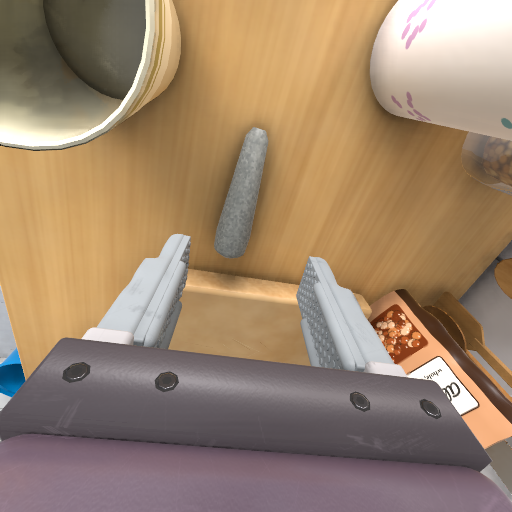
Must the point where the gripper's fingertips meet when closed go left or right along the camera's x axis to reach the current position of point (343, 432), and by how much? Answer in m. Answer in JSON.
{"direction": "right", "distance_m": 0.023}

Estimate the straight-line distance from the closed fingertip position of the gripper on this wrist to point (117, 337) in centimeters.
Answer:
8.8

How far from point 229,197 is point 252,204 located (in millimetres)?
24

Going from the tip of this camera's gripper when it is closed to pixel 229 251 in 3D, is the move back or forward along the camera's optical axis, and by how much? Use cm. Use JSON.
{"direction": "forward", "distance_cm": 13.6}

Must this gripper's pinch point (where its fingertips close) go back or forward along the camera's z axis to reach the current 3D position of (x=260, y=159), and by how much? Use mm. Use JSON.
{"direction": "forward", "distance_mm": 102}

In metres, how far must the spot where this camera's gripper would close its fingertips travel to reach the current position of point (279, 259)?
0.200

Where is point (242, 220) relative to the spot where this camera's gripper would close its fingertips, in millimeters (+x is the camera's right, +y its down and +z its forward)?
(-9, -43, 122)

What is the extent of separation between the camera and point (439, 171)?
0.310 m

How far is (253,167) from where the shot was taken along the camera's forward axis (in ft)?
0.838

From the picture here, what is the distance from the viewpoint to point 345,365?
87 millimetres

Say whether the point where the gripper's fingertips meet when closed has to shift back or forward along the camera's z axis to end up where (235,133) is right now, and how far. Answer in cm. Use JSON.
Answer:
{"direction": "forward", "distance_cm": 10.7}

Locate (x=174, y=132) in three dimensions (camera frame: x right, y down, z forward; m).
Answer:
(-0.077, -0.116, 0.253)

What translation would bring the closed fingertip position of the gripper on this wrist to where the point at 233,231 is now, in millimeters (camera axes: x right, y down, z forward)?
(-18, -32, 126)

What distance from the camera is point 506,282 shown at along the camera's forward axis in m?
0.336

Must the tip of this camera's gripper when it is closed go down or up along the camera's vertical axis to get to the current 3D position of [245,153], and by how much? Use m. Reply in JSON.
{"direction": "up", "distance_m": 0.103}

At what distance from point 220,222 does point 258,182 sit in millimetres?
58

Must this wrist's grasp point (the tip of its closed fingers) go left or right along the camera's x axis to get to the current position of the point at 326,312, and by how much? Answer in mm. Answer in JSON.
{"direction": "right", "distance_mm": 34}

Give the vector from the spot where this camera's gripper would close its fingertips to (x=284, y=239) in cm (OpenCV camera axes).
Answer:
(4.1, -2.7, 18.1)

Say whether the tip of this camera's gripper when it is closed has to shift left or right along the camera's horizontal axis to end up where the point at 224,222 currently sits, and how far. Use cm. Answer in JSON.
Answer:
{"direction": "left", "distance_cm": 2.8}

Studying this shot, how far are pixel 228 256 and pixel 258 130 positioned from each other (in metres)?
0.129
